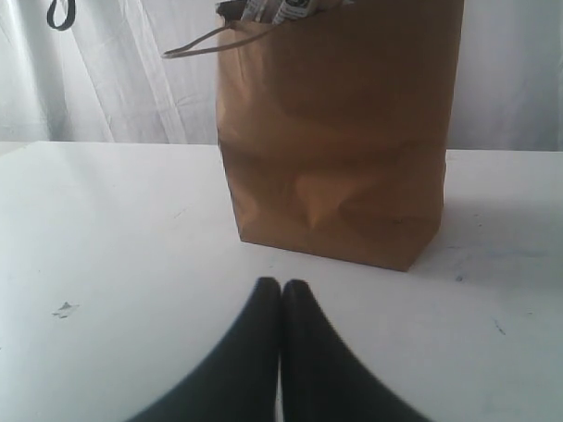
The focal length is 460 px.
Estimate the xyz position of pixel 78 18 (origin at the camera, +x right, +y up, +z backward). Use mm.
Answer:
(-511, 484, -1142)

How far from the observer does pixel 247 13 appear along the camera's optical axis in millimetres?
423

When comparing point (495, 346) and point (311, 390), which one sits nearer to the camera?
point (311, 390)

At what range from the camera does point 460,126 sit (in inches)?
31.44

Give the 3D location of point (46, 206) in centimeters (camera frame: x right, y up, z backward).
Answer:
(-41.9, 0.8, -82.3)

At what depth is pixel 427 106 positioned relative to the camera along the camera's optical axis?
39.2 cm

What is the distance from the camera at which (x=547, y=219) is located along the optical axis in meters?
0.504

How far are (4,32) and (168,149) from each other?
0.763 metres

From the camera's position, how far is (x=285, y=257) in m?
0.531

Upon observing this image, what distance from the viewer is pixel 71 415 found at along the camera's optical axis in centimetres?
38.7

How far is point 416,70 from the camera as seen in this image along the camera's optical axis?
37.6 cm

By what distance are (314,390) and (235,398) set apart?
0.040 ft

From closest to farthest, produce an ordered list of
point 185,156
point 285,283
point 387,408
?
point 387,408
point 285,283
point 185,156

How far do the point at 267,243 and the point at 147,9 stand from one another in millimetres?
727

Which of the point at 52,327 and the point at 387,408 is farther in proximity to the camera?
the point at 52,327

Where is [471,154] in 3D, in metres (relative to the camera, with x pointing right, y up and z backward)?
(0.287, 0.086, -0.689)

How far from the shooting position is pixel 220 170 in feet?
2.696

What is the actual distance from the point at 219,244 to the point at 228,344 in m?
0.508

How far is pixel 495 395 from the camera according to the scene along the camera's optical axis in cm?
32.9

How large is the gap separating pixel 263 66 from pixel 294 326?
38.0 centimetres

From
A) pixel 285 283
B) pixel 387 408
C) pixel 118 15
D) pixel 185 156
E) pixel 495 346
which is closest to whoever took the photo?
pixel 387 408

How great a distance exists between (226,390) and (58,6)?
134.2cm

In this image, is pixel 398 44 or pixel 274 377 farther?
pixel 398 44
